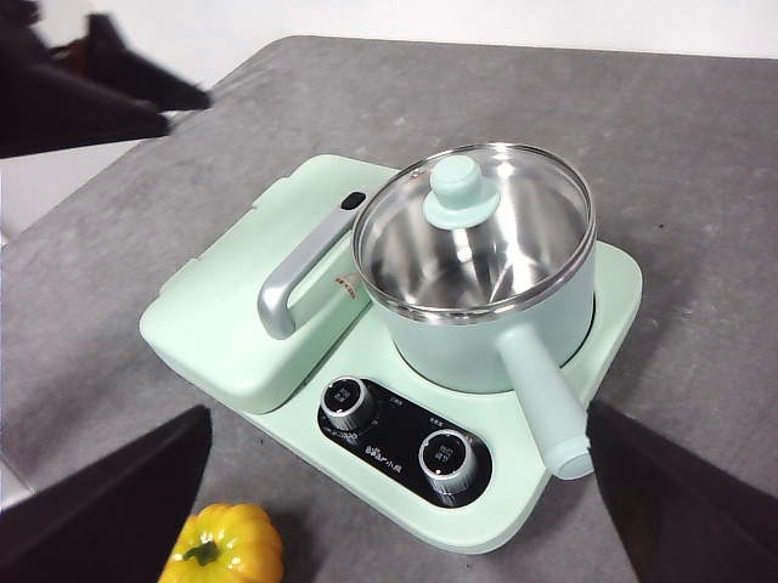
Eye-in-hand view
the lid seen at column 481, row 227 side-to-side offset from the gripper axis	right: 52 mm
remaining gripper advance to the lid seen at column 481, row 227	231 mm
